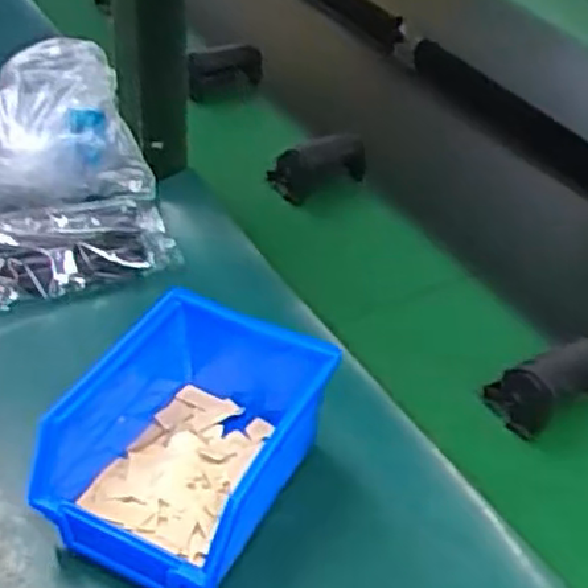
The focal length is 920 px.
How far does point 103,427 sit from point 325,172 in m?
0.35

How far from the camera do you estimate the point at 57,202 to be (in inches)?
26.69

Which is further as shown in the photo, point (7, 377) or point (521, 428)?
point (7, 377)

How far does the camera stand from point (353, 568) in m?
0.47

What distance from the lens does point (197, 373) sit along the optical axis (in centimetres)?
54.6

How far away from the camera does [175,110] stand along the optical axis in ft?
2.24

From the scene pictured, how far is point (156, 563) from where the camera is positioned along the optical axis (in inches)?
17.06

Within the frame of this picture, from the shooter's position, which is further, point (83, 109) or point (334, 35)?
point (334, 35)

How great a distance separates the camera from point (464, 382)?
0.59 m

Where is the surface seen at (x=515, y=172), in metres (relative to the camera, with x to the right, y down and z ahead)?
(0.186, -0.102, 0.781)

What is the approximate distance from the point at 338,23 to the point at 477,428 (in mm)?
601

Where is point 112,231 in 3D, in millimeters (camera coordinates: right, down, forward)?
(-128, -44, 651)

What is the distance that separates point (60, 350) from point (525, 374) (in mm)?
313

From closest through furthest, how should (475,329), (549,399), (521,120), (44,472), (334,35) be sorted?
(44,472)
(549,399)
(475,329)
(521,120)
(334,35)

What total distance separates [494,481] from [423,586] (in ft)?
0.38

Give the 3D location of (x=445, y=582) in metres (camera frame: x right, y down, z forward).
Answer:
(0.076, 0.143, 0.457)

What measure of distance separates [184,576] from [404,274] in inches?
12.43

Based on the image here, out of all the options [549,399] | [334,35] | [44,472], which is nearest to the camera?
[44,472]

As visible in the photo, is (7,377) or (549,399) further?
(7,377)

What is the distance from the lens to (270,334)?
50.3 centimetres

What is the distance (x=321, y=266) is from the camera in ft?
2.17

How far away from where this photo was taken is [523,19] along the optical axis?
1.09 m

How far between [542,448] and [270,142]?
349mm
